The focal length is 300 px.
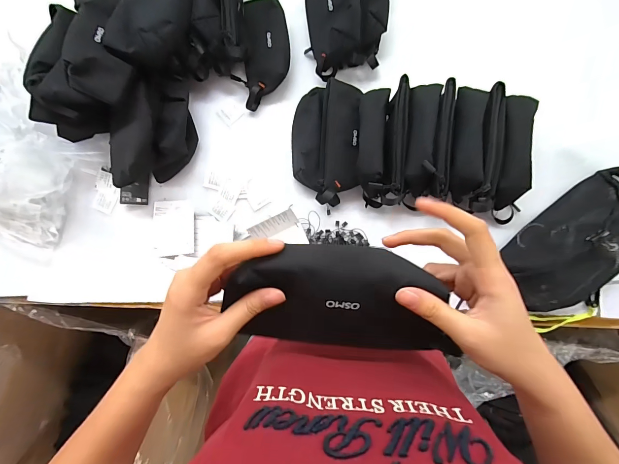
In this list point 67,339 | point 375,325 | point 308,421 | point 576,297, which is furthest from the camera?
point 67,339

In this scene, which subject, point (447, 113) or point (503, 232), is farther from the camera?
point (503, 232)

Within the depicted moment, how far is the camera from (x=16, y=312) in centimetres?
80.4

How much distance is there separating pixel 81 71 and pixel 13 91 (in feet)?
0.602

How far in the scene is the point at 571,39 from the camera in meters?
0.632

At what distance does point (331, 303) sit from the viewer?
0.235m

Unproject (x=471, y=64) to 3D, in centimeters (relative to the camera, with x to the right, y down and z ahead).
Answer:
(35.1, -36.3, 65.4)

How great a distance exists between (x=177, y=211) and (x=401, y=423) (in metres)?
0.521

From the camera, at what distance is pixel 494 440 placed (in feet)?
0.653

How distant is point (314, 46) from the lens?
1.915ft

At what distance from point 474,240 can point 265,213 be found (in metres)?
0.421

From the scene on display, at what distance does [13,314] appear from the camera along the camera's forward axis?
80.3cm

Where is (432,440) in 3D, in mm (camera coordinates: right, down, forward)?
(77, 131, 189)

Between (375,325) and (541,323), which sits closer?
(375,325)

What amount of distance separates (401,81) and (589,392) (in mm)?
989

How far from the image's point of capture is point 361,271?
23.0 centimetres

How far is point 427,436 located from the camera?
0.630ft

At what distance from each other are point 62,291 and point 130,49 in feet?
1.605

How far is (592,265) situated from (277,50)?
657mm

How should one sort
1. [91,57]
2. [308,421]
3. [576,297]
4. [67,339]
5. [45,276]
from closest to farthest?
[308,421], [91,57], [576,297], [45,276], [67,339]

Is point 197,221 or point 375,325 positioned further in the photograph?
point 197,221

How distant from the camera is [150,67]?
51.0cm

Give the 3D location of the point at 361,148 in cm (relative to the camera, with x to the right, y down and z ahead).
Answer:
(8.6, -13.9, 50.1)
